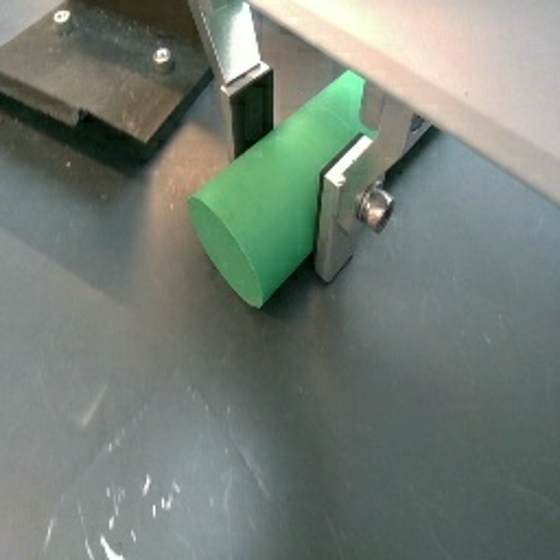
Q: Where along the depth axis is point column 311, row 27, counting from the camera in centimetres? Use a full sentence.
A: Relative to the camera, point column 311, row 27 sits at a depth of 7.9 cm.
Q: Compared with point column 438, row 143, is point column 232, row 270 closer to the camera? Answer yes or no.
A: Yes.
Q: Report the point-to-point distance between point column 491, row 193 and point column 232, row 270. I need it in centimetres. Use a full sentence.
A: A string stretched from point column 491, row 193 to point column 232, row 270 would measure 12.6 cm.
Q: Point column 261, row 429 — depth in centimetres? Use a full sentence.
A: The estimated depth of point column 261, row 429 from the camera is 11.3 cm.
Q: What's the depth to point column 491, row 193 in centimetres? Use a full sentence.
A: The distance from the camera to point column 491, row 193 is 16.1 cm.
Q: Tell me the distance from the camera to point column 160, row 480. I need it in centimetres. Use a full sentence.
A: Measured from the camera, point column 160, row 480 is 10.6 cm away.
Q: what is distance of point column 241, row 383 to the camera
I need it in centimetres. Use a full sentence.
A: The picture puts point column 241, row 383 at a depth of 12.0 cm.
